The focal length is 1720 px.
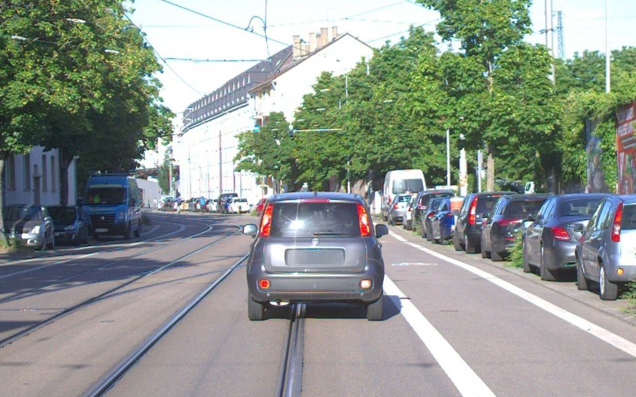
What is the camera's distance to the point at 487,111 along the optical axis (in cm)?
4719

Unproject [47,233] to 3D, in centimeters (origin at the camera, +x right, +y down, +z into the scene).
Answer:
(-865, 110, 5517)

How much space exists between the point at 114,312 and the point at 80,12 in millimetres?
30330

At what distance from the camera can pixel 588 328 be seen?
19.7 meters

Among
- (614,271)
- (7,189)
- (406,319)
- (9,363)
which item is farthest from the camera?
(7,189)

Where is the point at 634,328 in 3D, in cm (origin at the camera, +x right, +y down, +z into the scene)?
(363, 149, 1973)

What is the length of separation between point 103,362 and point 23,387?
1.98 m

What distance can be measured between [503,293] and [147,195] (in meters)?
44.6

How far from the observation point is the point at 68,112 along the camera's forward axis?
53.4m

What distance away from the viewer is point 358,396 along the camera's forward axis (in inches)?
510

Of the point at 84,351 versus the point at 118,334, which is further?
the point at 118,334

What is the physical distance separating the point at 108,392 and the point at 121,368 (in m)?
1.81

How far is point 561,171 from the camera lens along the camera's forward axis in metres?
52.6

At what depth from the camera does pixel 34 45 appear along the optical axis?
51682 mm

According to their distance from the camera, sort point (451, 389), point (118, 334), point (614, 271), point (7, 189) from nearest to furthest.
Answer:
point (451, 389)
point (118, 334)
point (614, 271)
point (7, 189)

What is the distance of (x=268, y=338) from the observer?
18.0 m

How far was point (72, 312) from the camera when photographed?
899 inches

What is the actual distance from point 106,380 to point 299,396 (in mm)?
1981

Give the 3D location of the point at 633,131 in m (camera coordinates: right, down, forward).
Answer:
(7.82, -1.66, 42.60)

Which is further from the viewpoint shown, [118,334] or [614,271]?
[614,271]

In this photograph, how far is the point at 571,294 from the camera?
85.2 feet

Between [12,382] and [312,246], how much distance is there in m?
5.79

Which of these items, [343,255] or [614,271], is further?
[614,271]
